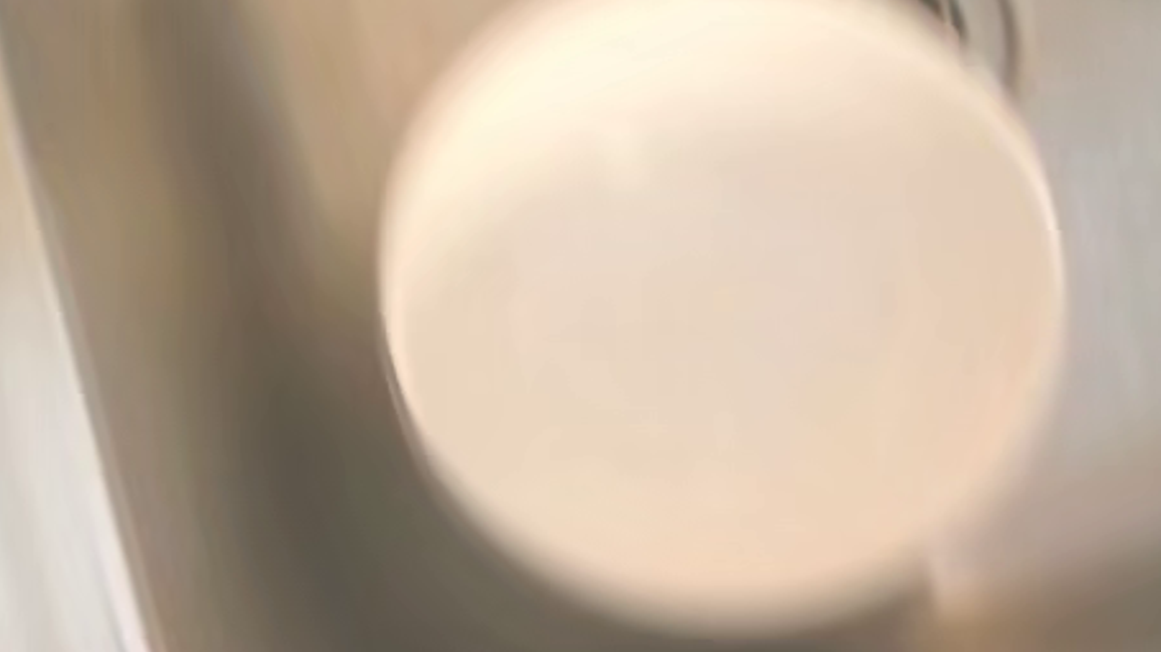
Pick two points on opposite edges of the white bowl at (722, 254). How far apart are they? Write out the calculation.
Physical size ≈ 15.8 cm
Edges: (382, 290), (1062, 290)
Apparent size = 1062 - 382 = 680 px
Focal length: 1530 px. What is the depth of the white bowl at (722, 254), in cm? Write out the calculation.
Distance from the camera = focal length × physical size / apparent size = 1530 × 15.8 / 680 = 35.5 cm
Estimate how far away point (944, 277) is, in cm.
35.9
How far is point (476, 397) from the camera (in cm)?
35.0
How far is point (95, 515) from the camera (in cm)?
26.1
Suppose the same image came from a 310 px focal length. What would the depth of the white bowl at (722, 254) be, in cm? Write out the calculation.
Distance from the camera = focal length × physical size / apparent size = 310 × 15.8 / 680 = 7.2 cm
